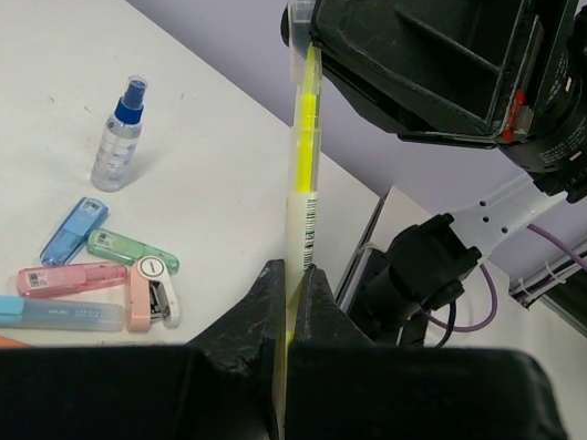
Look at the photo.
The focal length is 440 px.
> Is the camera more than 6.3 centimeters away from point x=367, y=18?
Yes.
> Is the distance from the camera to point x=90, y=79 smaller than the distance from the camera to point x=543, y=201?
No.
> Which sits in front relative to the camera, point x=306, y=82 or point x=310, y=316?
point x=310, y=316
